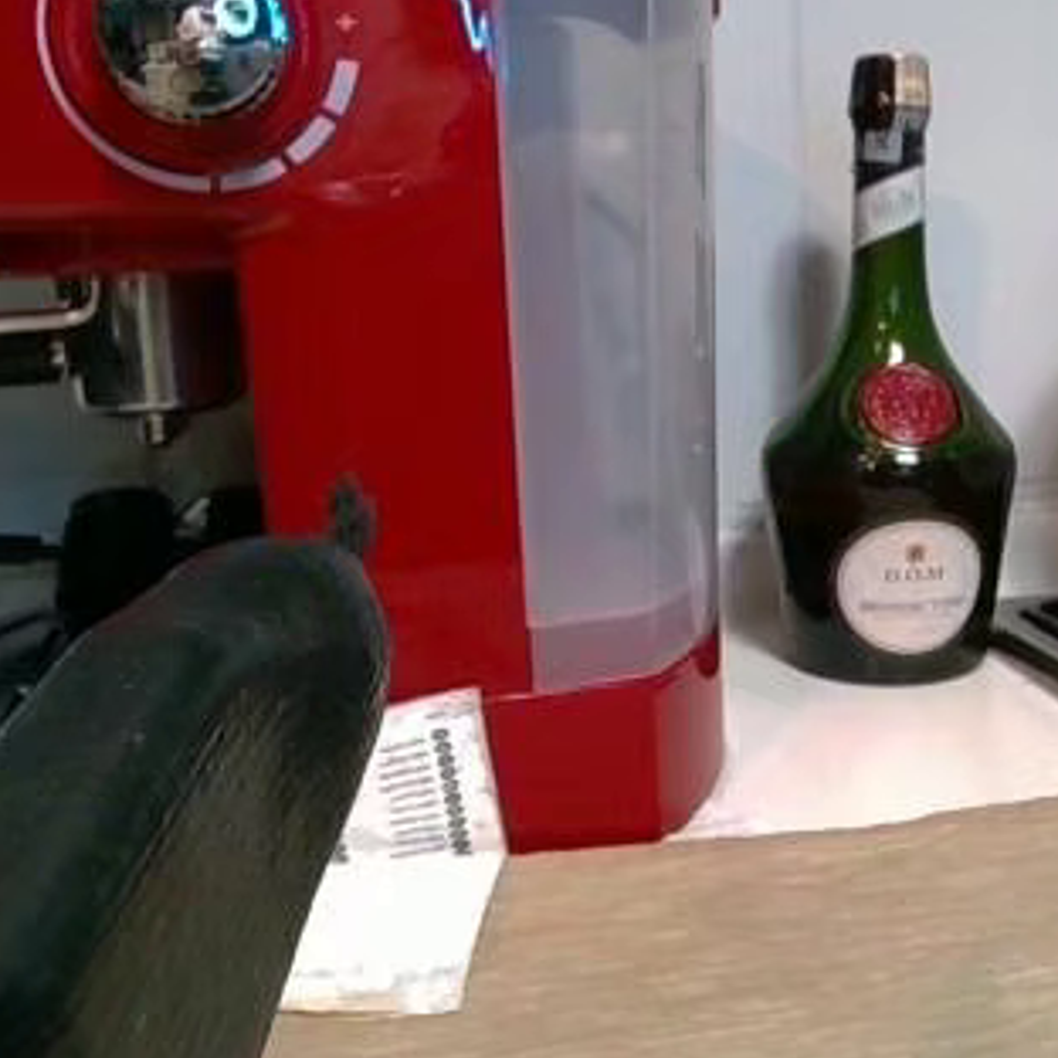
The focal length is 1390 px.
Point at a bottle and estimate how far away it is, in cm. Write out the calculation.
Location: (886, 469)
Opposite edges: (888, 55), (888, 683)
Size in the image = 683 - 55 = 628 px
Actual size ≈ 24.0 cm
Distance = focal length × actual size / size in the image = 1390 × 24.0 / 628 = 53.1 cm
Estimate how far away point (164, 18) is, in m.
0.327
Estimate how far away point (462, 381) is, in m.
0.367
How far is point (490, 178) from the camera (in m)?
0.362
